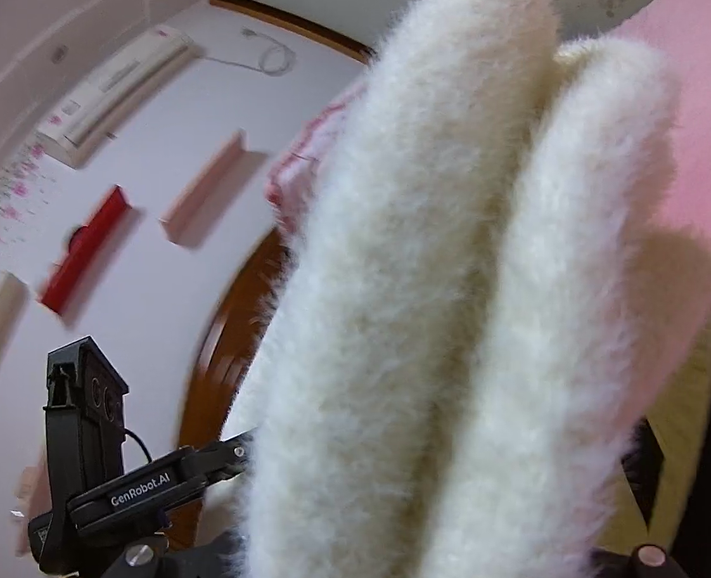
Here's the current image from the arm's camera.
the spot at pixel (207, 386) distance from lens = 112.9cm.
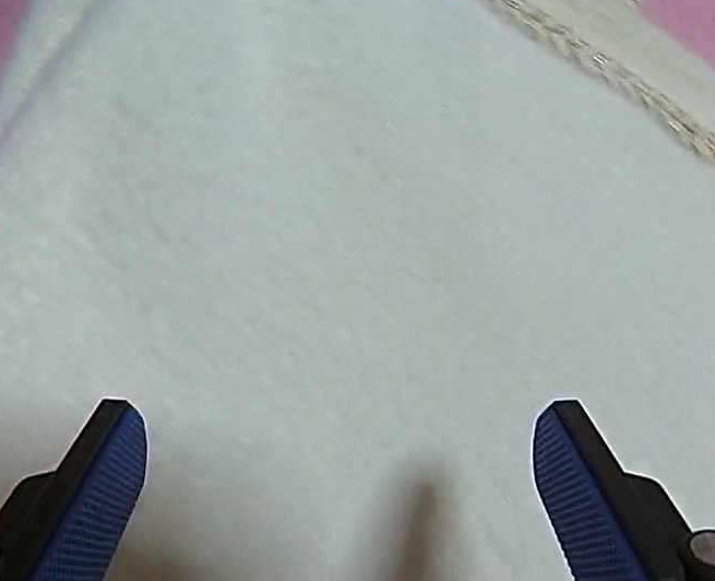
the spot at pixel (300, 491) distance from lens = 16.9cm.
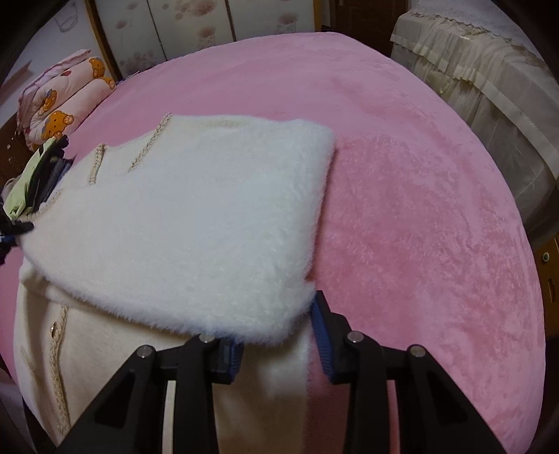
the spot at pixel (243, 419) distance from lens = 9.6cm.
